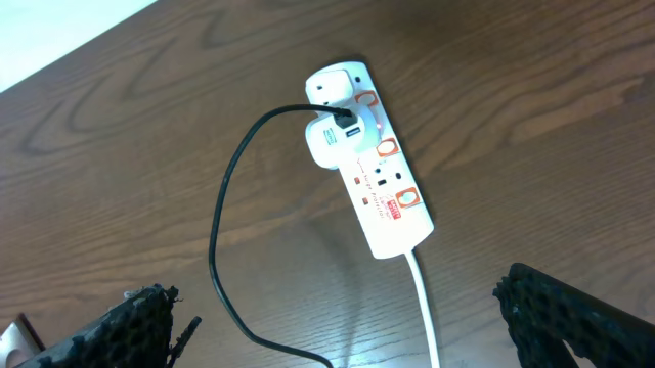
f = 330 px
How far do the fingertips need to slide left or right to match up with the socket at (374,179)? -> 4.8 centimetres to the right
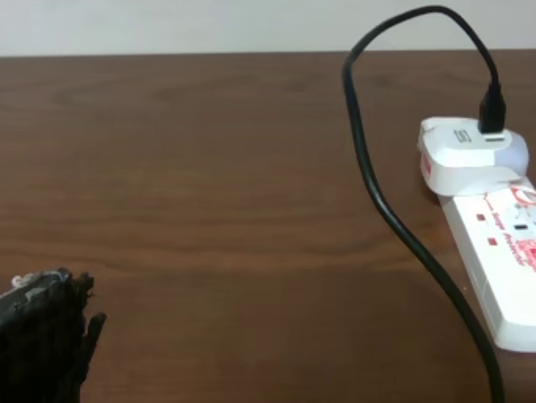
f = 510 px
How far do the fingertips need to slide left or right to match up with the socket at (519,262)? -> 11.1 centimetres to the right
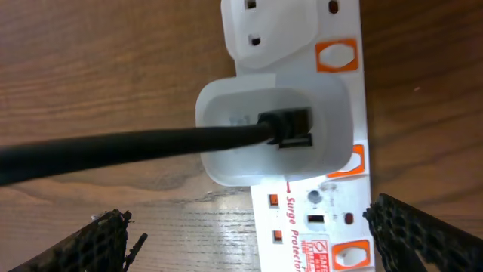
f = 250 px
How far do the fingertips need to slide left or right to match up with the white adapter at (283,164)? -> 1.8 centimetres to the right
